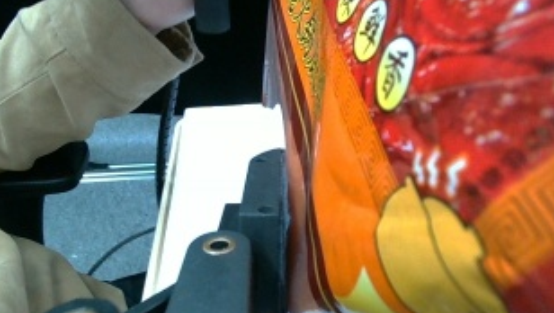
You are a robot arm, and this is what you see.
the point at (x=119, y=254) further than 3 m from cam Nope.
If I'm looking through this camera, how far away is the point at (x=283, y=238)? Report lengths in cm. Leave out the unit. 9.4
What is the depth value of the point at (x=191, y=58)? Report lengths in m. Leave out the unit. 0.355
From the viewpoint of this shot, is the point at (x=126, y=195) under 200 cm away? Yep.
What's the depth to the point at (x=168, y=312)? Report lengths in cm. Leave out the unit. 6.3
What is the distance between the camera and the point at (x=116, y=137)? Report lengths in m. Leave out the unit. 1.606
